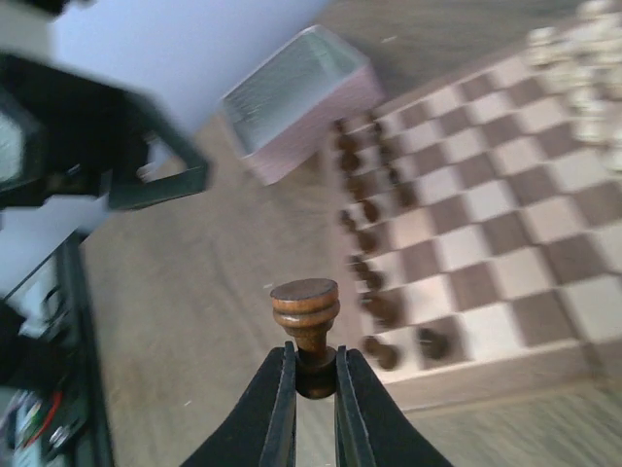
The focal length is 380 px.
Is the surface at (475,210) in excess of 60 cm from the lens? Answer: No.
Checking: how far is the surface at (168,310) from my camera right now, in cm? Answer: 43.0 cm.
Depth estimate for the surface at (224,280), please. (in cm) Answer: 40.9 cm.
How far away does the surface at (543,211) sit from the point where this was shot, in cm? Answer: 24.8 cm.
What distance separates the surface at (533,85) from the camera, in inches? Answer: 12.1 in.
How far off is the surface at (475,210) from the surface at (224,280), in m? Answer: 0.260 m.
